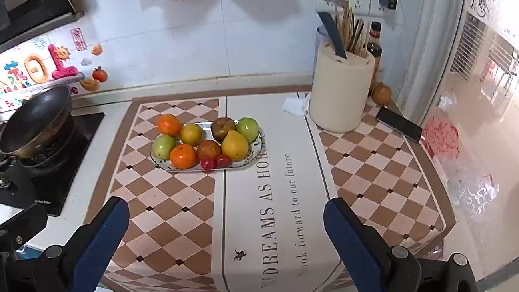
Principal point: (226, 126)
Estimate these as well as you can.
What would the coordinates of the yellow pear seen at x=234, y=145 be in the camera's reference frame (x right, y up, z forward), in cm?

(2.1, -3.5, 54.4)

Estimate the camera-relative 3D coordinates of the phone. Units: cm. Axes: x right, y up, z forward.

(49.0, 3.8, 62.8)

